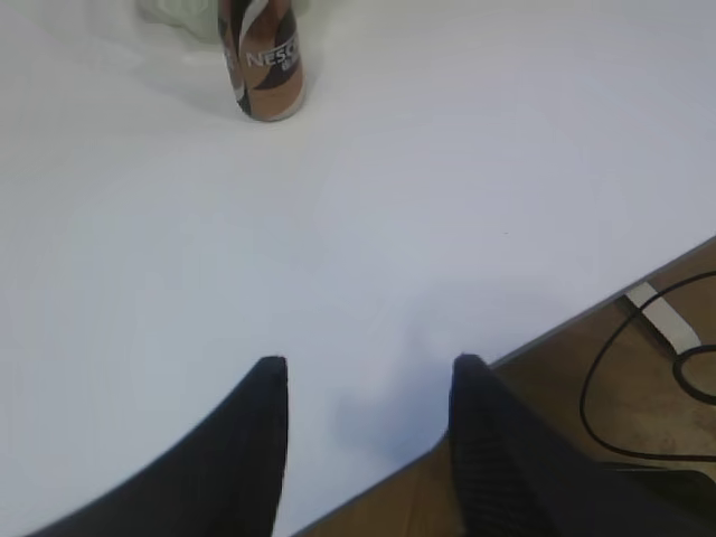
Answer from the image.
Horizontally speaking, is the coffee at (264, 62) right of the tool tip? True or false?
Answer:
False
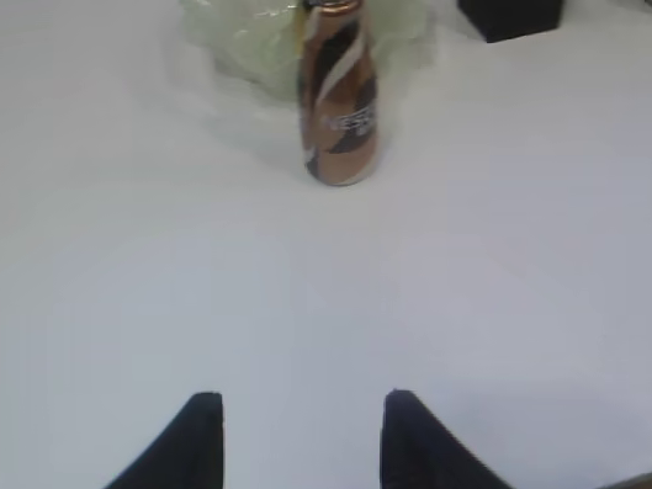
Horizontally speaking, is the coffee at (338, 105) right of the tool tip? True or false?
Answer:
True
